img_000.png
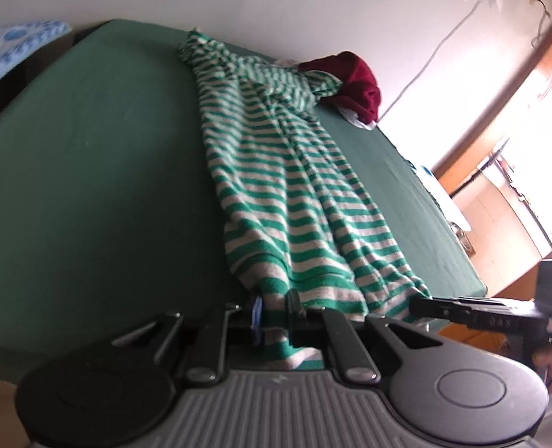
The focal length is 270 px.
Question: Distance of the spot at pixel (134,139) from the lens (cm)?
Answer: I'd say 23.3 centimeters.

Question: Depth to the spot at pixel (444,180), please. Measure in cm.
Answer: Roughly 146.0 centimeters.

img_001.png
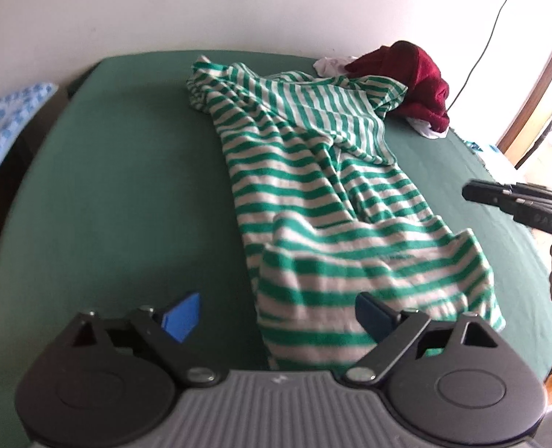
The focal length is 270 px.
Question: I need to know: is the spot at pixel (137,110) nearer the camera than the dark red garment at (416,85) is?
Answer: Yes

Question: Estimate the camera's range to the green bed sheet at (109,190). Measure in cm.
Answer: Roughly 22.4 centimeters.

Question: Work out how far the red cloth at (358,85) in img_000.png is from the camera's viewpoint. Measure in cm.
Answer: Estimated at 56.5 centimeters.

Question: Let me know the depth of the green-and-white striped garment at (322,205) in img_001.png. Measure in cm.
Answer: 24.2 centimeters.

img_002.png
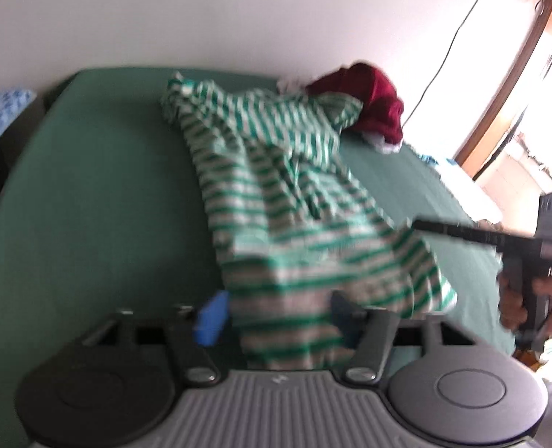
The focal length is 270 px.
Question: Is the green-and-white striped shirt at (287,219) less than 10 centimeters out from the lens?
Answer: No

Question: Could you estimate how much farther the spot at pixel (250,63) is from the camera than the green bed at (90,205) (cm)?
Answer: That's about 37.9 centimeters.

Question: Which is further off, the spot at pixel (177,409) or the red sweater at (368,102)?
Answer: The red sweater at (368,102) is further.

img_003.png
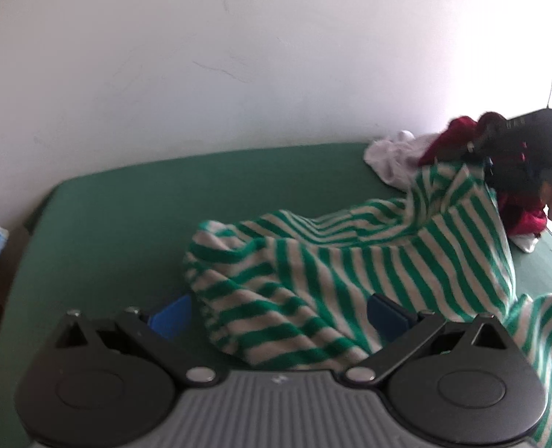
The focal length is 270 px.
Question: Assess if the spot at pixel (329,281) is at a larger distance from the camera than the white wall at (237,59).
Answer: No

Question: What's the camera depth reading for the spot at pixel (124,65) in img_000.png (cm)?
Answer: Depth: 31.9 centimeters.

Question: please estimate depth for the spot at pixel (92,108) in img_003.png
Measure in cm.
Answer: Somewhere near 28.9 centimeters.

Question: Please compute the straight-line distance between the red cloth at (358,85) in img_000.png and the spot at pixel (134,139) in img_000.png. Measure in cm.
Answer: The distance is about 53.0 centimeters.

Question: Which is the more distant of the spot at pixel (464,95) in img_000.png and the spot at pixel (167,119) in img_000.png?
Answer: The spot at pixel (464,95) in img_000.png is more distant.

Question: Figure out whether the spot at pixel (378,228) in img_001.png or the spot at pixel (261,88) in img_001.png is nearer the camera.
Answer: The spot at pixel (378,228) in img_001.png is the nearer one.

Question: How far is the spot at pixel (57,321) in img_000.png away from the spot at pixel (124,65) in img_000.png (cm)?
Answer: I get 38.1 centimeters.

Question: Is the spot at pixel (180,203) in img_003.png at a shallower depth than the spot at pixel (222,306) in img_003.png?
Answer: No

